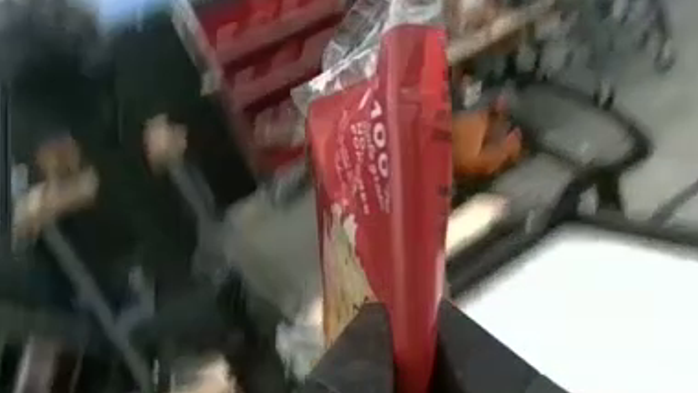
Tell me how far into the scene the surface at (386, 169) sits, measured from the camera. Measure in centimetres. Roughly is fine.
9 cm
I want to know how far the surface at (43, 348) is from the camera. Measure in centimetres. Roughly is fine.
20 cm
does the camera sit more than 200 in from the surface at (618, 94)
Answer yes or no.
no
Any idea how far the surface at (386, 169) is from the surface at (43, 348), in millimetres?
161 mm
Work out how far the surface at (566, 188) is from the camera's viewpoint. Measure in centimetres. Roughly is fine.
66 cm
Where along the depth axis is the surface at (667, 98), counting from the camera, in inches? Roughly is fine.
129 in
